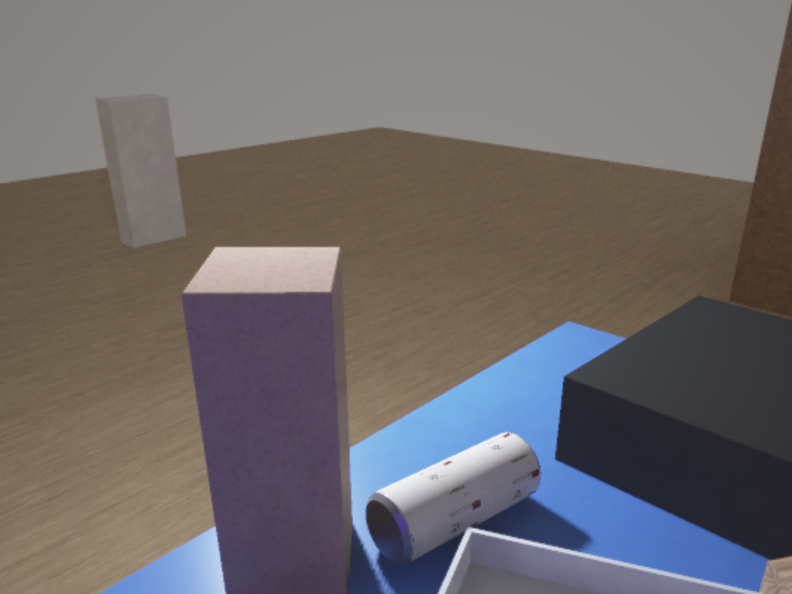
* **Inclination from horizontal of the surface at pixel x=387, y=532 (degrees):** 90 deg
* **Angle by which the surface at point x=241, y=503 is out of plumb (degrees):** 0 deg
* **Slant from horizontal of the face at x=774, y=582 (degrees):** 89 deg
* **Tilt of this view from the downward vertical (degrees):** 69 deg
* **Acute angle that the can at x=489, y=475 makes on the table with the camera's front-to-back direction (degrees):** 53 deg
